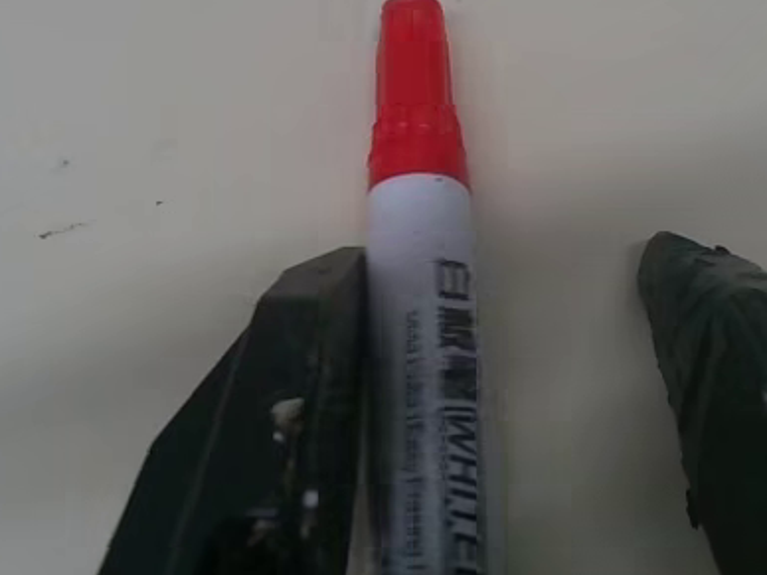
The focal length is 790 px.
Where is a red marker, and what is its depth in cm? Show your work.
Location: (431, 380)
Edge pixels: (370, 335), (477, 332)
Apparent size = sqrt((477 - 370)^2 + (335 - 332)^2) = 107 px
Actual size: about 1.3 cm
Depth = focal length * actual size / apparent size = 790 * 1.3 / 107 = 9.6 cm
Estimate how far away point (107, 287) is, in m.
0.11
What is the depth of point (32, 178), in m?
0.12
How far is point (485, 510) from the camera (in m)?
0.09
